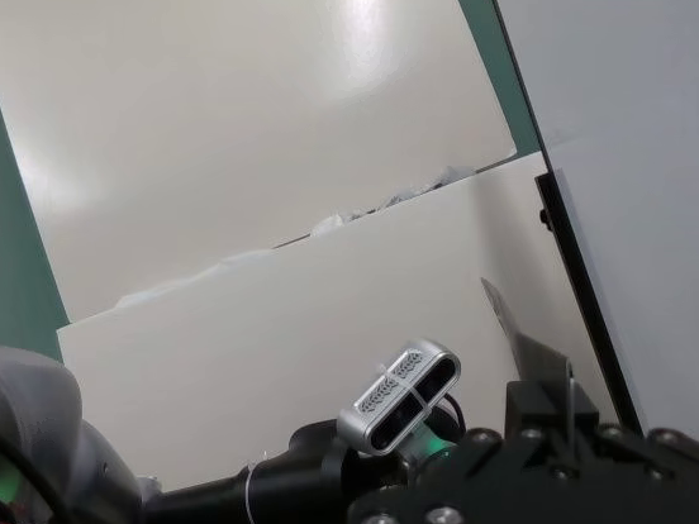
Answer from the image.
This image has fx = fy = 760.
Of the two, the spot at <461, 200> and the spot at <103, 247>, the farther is the spot at <103, 247>.
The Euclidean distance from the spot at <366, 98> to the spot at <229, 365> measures 1.6 ft.
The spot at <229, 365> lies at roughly 3.5 ft from the camera.
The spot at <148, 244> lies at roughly 4.1 ft from the camera.
